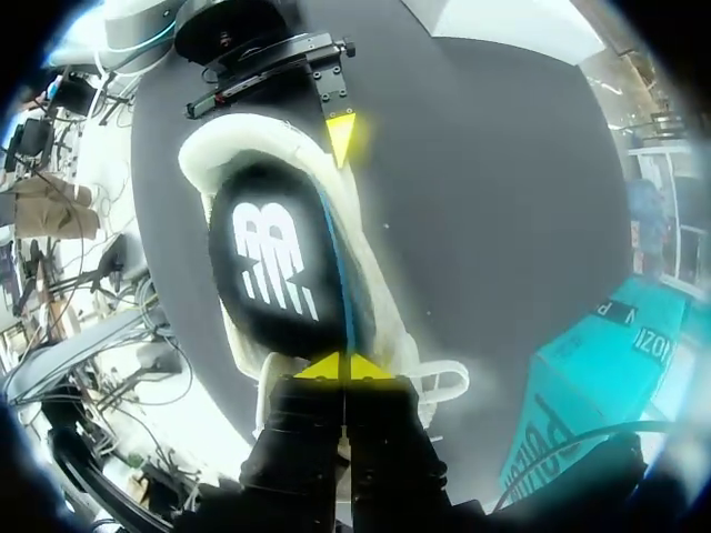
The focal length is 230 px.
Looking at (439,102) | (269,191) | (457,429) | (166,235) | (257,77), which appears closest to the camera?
(269,191)

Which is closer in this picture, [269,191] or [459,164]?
[269,191]

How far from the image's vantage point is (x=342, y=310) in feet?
0.380

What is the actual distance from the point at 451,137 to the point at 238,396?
14.00 inches

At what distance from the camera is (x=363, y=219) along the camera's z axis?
0.603 ft

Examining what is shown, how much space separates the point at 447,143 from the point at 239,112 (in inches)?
7.58

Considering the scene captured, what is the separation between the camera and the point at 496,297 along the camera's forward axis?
0.192 meters

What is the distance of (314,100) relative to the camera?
164 mm

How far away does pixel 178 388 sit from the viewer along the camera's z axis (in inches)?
30.55

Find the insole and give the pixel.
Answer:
(271,260)

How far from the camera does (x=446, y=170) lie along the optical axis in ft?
0.565

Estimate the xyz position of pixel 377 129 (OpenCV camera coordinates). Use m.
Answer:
(0.024, -0.116, 0.168)

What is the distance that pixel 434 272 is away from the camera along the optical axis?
0.190m

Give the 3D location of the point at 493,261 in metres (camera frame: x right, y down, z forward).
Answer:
(0.134, -0.007, 0.185)

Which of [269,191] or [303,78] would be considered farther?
[303,78]

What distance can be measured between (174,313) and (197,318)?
0.037 metres

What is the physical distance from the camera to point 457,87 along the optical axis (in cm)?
15.3

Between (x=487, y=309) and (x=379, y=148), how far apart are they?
6.93 inches
